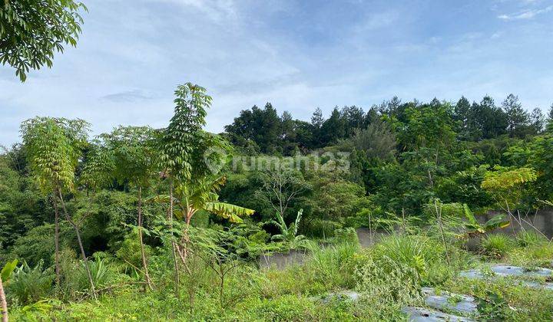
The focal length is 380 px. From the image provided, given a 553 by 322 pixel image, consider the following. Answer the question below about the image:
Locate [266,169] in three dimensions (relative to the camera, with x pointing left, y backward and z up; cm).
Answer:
(47, -1867, -43)

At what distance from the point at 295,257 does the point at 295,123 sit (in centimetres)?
3264

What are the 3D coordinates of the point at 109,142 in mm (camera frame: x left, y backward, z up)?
(3421, -7859, 370)

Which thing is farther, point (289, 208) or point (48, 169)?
point (289, 208)

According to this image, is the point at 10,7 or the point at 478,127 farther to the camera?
the point at 478,127

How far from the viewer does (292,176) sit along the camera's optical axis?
59.0ft

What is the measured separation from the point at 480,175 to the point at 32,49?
10.2 metres

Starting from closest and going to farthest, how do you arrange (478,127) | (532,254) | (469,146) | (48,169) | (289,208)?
(532,254), (48,169), (289,208), (469,146), (478,127)

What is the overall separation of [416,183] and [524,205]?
252 cm

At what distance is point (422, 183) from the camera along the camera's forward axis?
10.0m

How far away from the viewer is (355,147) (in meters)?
32.6

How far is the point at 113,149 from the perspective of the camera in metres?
7.87

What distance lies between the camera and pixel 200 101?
696 centimetres

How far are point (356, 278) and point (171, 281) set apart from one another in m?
2.84

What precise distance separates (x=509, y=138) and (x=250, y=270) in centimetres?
3046

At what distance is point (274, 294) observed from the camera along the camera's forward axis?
503 cm

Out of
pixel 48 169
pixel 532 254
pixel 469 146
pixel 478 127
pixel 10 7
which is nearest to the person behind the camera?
pixel 10 7

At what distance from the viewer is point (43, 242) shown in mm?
15438

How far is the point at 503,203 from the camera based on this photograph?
9680mm

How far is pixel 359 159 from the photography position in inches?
949

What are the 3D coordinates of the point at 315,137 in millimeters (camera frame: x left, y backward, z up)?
(-3891, -38500, 2350)

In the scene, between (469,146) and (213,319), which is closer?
(213,319)

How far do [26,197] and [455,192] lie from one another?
18977mm
